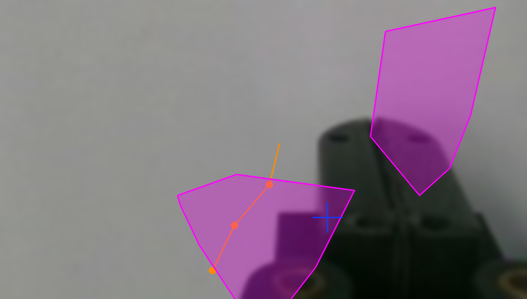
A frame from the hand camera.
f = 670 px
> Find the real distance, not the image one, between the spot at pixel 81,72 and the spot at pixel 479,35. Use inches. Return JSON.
{"estimate_in": 3.1}
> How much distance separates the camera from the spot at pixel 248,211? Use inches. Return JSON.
{"estimate_in": 4.9}
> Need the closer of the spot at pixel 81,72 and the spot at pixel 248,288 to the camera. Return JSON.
{"estimate": "spot at pixel 248,288"}
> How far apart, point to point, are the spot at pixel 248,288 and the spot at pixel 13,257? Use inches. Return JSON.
{"estimate_in": 3.2}
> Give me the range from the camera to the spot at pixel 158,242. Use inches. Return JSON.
{"estimate_in": 5.0}
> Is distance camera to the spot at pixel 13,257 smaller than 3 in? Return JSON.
{"estimate": false}
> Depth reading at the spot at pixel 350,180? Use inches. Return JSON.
{"estimate_in": 3.3}
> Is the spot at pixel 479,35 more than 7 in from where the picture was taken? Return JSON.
{"estimate": false}
